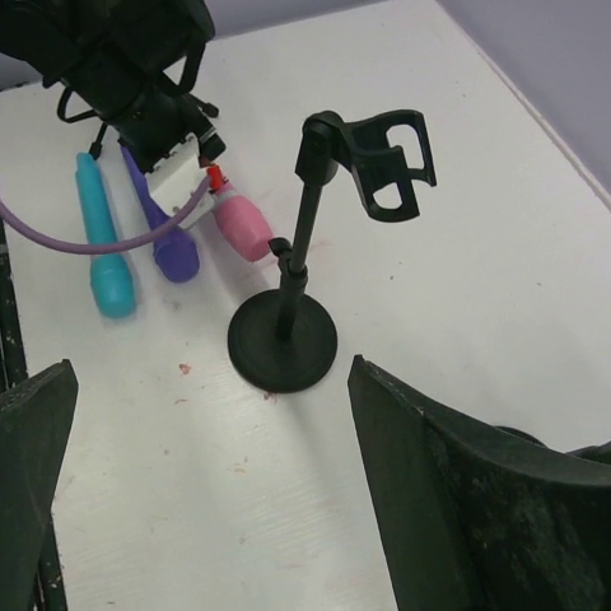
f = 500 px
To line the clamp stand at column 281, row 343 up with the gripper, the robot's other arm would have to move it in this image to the left.
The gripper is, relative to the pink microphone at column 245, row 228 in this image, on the left.
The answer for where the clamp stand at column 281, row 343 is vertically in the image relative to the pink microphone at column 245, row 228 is down.
